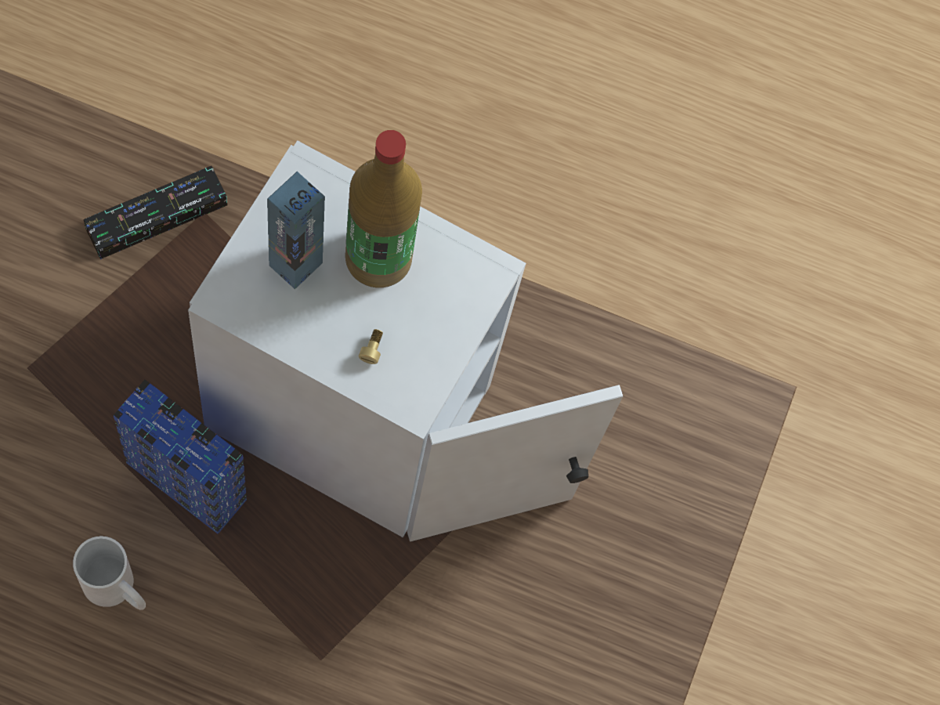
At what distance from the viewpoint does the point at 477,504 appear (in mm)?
2560

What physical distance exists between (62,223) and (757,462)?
3.257ft

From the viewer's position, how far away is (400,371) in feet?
7.399

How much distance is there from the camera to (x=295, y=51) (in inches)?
147.87

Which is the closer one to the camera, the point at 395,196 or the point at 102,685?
the point at 395,196

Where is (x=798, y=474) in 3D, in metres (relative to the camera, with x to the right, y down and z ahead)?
(0.576, 0.214, 3.567)

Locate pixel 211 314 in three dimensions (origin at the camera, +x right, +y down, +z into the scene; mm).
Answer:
(-287, -42, 2258)

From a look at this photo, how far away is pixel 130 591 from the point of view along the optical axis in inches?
98.74

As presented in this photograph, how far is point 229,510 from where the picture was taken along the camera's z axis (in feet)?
8.530

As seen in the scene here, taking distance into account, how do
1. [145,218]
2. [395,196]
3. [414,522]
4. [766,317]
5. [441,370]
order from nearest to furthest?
[395,196] < [441,370] < [414,522] < [145,218] < [766,317]

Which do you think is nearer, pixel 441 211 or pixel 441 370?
pixel 441 370

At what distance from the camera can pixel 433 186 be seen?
369.0cm

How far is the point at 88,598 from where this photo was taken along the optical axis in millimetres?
2584

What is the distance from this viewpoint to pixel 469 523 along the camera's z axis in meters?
2.648

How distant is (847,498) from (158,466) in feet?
4.837

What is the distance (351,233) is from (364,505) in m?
0.534

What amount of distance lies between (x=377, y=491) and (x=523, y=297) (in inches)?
15.96

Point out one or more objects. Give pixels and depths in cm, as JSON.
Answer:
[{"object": "bolt", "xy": [371, 348], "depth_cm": 223.7}]
